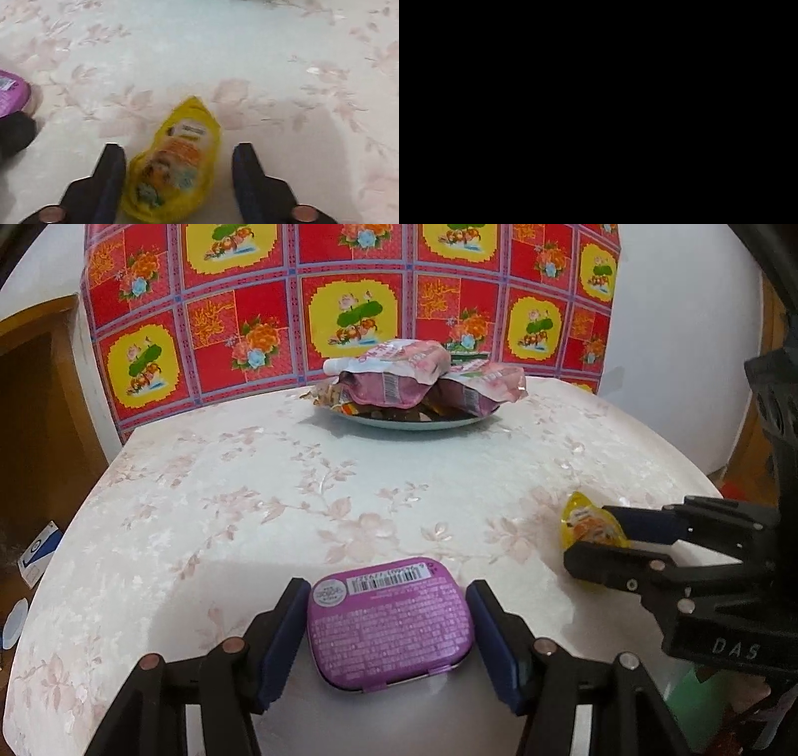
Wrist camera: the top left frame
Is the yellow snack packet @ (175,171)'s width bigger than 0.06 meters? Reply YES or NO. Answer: NO
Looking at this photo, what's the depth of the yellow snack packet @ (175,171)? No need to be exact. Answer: ~0.10 meters
